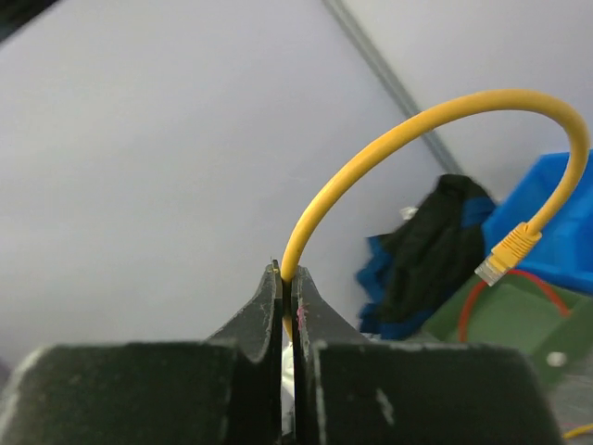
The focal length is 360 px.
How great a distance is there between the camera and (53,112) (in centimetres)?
66.1

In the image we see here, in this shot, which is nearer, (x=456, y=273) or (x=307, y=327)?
(x=307, y=327)

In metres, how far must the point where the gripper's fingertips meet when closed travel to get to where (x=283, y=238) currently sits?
0.67

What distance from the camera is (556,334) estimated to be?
1.612 feet

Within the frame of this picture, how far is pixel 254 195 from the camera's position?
2.602 ft

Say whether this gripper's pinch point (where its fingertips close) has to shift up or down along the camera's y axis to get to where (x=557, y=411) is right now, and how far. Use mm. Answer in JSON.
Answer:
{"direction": "down", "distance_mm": 230}

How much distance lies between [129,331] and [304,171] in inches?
19.72

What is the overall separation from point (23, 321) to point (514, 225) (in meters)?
0.95

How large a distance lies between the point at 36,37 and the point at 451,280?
89.4 centimetres

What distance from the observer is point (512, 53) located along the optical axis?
0.61 meters

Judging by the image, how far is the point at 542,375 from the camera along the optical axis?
1.634ft

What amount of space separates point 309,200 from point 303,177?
5.5 cm

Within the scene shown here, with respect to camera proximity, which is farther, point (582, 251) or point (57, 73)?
point (57, 73)

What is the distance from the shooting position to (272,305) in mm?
99

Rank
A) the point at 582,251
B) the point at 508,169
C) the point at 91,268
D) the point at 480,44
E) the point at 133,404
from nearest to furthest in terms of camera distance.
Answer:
1. the point at 133,404
2. the point at 582,251
3. the point at 480,44
4. the point at 91,268
5. the point at 508,169

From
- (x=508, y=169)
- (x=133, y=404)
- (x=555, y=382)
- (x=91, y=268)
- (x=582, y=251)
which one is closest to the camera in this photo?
(x=133, y=404)

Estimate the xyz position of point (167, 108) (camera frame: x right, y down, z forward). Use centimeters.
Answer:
(-25.6, -23.1, 72.2)

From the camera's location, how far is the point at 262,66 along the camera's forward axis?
30.57 inches

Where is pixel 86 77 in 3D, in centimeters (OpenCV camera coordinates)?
(-39.1, -27.4, 67.3)

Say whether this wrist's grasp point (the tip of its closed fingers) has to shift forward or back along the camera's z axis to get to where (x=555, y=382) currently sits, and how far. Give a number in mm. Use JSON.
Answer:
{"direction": "forward", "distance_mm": 356}

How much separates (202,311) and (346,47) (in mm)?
679

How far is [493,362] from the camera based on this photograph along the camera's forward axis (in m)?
0.03

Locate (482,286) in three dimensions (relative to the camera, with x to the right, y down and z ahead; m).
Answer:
(0.355, 0.121, 0.682)

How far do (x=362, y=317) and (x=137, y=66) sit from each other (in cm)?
70.2

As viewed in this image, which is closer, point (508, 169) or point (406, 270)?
point (406, 270)

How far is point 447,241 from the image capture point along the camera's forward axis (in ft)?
2.31

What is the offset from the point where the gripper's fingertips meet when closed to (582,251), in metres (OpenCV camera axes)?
(0.438, 0.022, 0.394)
